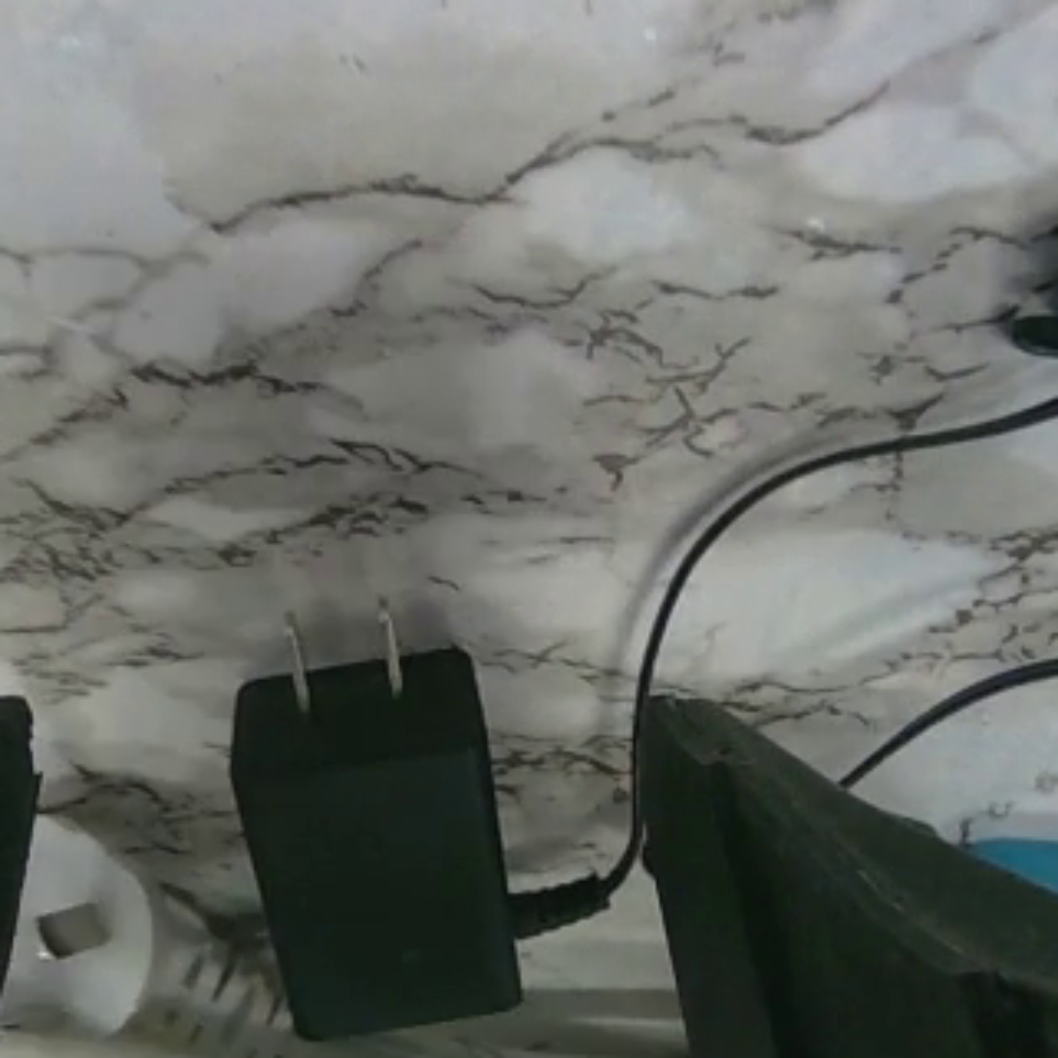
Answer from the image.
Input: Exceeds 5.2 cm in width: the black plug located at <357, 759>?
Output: No.
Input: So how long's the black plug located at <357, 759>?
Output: 5.3 cm.
